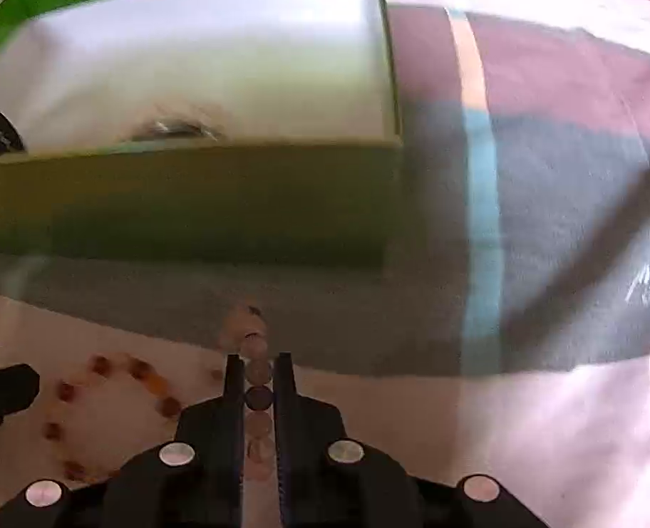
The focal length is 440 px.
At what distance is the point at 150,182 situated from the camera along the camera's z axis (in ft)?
0.435

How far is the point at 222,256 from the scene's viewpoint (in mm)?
174

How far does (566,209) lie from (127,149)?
19.1 cm

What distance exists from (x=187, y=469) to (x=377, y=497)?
35mm

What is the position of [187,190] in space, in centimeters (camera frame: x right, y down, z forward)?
(-4.4, -2.4, 13.6)

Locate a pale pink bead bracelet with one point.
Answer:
(258, 399)

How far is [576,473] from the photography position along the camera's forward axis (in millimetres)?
131

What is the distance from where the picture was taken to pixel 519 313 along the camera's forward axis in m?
0.163

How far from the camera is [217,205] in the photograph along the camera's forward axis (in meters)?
0.143

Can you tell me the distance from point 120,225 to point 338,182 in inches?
3.44

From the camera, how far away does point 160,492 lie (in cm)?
6.4

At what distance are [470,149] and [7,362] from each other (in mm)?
245

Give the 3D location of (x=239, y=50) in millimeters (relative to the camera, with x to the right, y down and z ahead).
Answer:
(-52, -139, 259)

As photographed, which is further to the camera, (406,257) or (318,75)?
(318,75)

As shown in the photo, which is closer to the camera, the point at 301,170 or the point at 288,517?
the point at 288,517

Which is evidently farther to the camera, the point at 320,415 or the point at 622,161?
the point at 622,161

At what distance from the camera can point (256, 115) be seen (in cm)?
22.5

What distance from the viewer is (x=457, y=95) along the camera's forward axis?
229 mm
